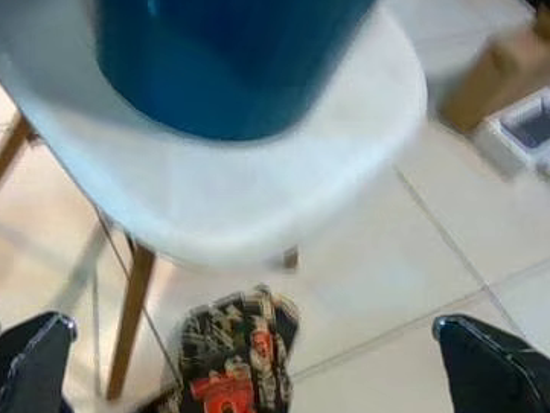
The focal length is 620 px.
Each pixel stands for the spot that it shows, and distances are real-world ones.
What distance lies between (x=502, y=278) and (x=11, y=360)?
113.2 cm

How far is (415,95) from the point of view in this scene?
677 mm

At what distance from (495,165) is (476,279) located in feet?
0.955

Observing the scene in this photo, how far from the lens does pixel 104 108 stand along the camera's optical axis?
506mm

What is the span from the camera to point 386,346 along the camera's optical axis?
0.956 m

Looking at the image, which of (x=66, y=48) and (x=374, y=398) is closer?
(x=66, y=48)

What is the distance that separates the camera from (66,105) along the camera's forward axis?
0.489 m

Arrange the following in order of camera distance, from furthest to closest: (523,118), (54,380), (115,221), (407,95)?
1. (523,118)
2. (407,95)
3. (115,221)
4. (54,380)

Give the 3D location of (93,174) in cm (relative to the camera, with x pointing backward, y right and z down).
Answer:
(-47.7, -14.2, -2.5)

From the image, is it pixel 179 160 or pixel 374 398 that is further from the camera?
pixel 374 398

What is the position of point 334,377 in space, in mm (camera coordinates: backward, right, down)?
(-895, 85, 248)

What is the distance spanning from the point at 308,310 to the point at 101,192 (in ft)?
1.738

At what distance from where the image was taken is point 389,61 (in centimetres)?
68.6

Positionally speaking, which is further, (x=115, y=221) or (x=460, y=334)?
(x=115, y=221)

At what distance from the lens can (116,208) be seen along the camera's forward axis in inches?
18.83

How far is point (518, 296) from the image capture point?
1110mm

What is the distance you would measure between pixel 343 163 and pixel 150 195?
0.198 metres

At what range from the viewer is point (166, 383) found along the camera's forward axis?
798 mm

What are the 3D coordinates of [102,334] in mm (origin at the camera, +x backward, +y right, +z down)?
(-809, -233, 173)

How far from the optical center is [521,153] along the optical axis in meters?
1.255

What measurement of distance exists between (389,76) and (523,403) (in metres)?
0.616

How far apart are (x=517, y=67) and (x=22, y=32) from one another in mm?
939

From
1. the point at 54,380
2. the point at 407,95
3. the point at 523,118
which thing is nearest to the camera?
the point at 54,380
